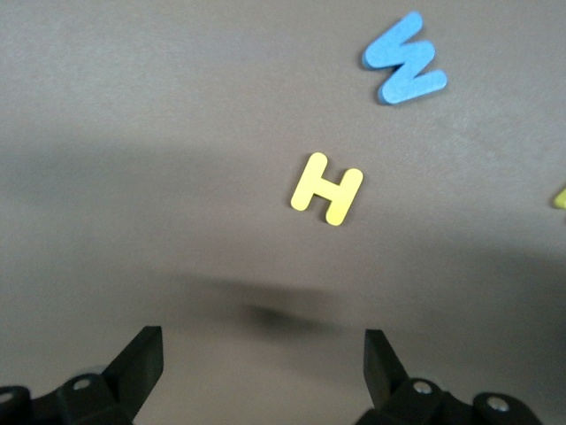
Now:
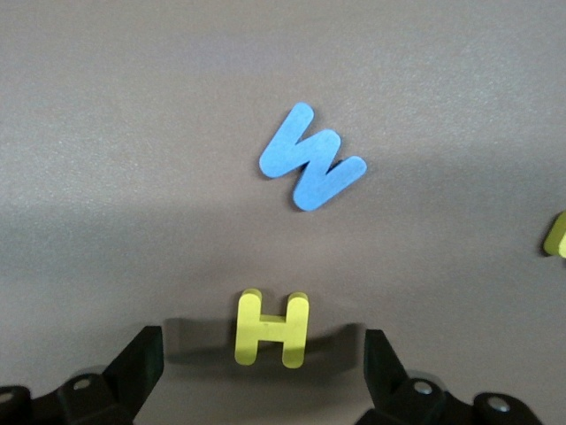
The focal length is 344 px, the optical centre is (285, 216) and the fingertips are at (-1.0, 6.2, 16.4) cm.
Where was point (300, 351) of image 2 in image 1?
[343, 211]
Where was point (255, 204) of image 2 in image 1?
[347, 87]
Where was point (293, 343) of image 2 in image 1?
[339, 204]
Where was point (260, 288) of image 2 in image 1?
[327, 156]
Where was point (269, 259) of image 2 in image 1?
[342, 135]
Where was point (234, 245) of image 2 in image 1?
[319, 116]
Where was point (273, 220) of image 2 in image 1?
[357, 104]
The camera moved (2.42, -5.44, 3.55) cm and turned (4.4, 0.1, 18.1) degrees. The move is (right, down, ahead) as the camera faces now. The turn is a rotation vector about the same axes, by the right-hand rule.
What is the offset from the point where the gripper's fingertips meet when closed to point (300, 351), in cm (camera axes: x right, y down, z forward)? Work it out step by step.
Match in image 1: (343, 211)
Lens distortion: small
With the camera's turn undone = (343, 211) rotated by (-4.4, -0.1, -18.1) degrees = (342, 219)
Disparity in y = 219 - 351 = -132 px
Pixels from centre = 219 - 216 = 3 px
Depth = (focal length · move down - pixels from centre · move ahead) / disparity = (344 · (-5.44) - 3 · 3.55) / (-132) = (-1871.36 - 10.65) / (-132) = -1882.01 / (-132) = 14.3 cm
Right of the camera = (x - centre x) · depth / focal length = (300 - 285) · 14.3 / 344 = 0.6 cm
Down from the camera = (y - centre y) · depth / focal length = (351 - 216) · 14.3 / 344 = 5.6 cm
From the fingertips = (right, down, depth) - fingertips = (0.6, 5.6, 14.3) - (-1.0, 6.2, 16.4) = (1.6, -0.6, -2.1) cm
Between the fingers? yes
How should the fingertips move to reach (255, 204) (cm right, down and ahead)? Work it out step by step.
Match in image 1: (347, 87)
Lens distortion: small
With the camera's turn undone = (347, 87) rotated by (-4.4, -0.1, -18.1) degrees = (307, 104)
Disparity in y = 104 - 204 = -100 px
Pixels from centre = 104 - 216 = -112 px
Depth = (focal length · move down - pixels from centre · move ahead) / disparity = (344 · (-5.44) - (-112) · 3.55) / (-100) = (-1871.36 - (-397.6)) / (-100) = -1473.76 / (-100) = 14.7 cm
Right of the camera = (x - centre x) · depth / focal length = (255 - 285) · 14.7 / 344 = -1.3 cm
Down from the camera = (y - centre y) · depth / focal length = (204 - 216) · 14.7 / 344 = -0.5 cm
From the fingertips = (right, down, depth) - fingertips = (-1.3, -0.5, 14.7) - (-1.0, 6.2, 16.4) = (-0.3, -6.7, -1.7) cm
Between the fingers? no
